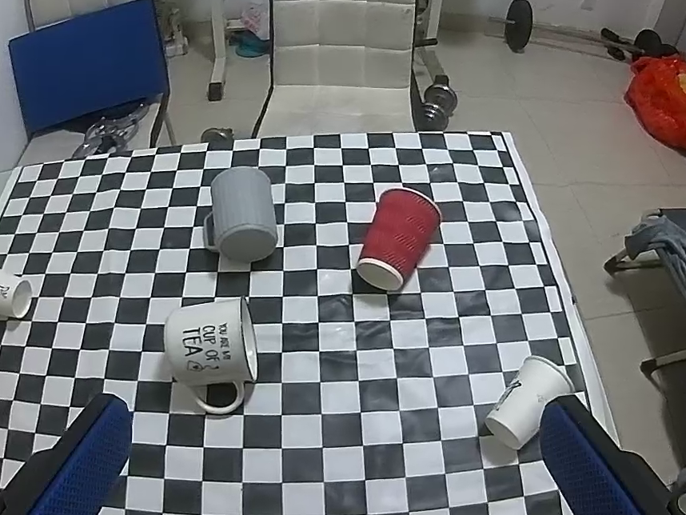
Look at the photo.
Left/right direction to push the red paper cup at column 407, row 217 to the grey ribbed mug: left.
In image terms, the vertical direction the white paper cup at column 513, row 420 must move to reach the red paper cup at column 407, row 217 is up.
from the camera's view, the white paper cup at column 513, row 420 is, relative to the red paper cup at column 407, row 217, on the right.
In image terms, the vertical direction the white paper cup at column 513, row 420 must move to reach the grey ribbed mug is up.
